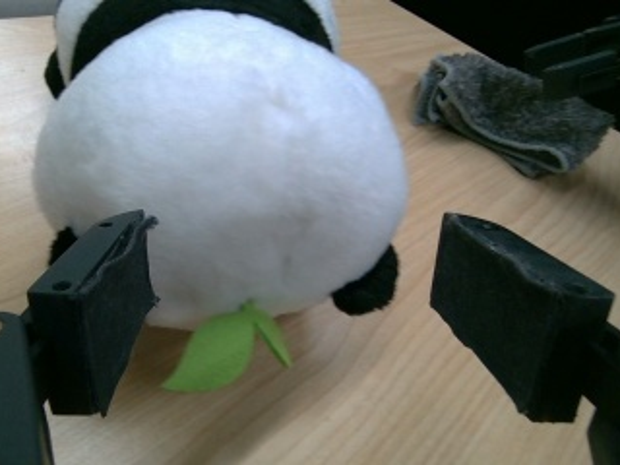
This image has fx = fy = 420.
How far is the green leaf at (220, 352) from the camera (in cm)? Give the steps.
Physical size ≈ 2.0 cm
Edges: (210, 320), (230, 382)
Size in pixels = √((230 − 210)² + (382 − 320)²) = 65 px
Distance from the camera = focal length × physical size / size in pixels = 420 × 2.0 / 65 = 12.9 cm
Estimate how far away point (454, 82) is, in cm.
33.2
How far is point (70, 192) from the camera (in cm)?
12.3
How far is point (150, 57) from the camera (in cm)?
12.0
